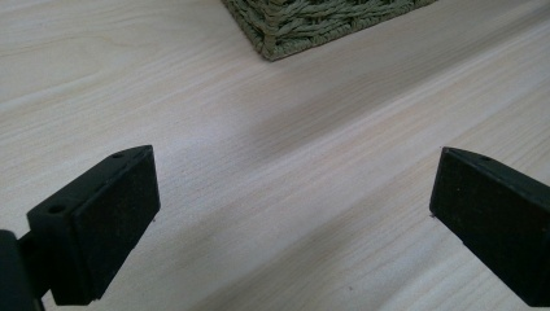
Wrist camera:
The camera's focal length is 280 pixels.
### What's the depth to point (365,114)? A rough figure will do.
Approximately 6 in.

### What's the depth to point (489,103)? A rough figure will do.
Approximately 7 in.

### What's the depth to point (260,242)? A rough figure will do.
Approximately 5 in.

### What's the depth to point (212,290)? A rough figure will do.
Approximately 4 in.

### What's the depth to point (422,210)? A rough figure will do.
Approximately 5 in.

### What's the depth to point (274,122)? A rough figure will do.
Approximately 6 in.

